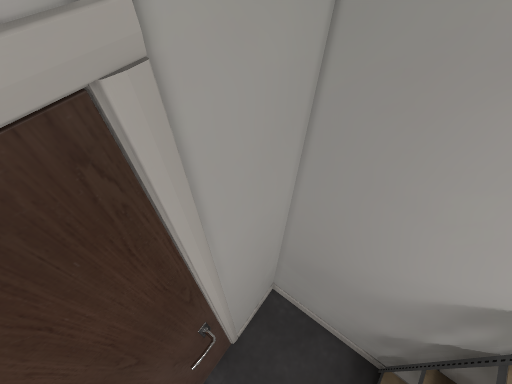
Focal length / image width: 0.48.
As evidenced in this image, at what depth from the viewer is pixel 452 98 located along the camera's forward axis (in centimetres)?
50.0

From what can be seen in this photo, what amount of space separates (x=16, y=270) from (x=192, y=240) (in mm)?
271

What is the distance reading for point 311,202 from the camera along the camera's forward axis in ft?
3.298

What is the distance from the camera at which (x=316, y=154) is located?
820 mm

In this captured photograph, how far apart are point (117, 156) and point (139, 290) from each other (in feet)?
0.940

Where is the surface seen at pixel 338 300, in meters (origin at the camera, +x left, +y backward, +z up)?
(-0.470, -1.459, -0.618)

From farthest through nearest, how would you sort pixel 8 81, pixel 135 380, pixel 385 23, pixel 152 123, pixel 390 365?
pixel 390 365, pixel 135 380, pixel 385 23, pixel 152 123, pixel 8 81

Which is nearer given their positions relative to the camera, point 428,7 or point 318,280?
point 428,7

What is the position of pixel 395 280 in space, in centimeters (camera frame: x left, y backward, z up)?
(-54.5, -100.1, -34.6)

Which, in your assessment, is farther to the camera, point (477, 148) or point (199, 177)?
point (477, 148)

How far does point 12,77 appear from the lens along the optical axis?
17.0cm

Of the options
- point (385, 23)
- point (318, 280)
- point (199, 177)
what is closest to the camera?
point (199, 177)

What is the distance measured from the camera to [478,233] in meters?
0.653

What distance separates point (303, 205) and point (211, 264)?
1.715ft

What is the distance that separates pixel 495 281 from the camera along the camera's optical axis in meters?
0.717

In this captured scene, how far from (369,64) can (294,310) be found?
1.847 metres

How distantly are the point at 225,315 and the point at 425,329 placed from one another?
86.0 centimetres

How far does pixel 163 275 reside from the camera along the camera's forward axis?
0.508 metres

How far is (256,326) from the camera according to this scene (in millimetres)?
1899

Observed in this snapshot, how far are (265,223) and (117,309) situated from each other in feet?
1.877

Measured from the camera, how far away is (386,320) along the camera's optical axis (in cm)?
126.2

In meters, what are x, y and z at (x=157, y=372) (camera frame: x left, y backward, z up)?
(0.301, -0.784, -0.552)

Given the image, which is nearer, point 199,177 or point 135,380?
point 199,177
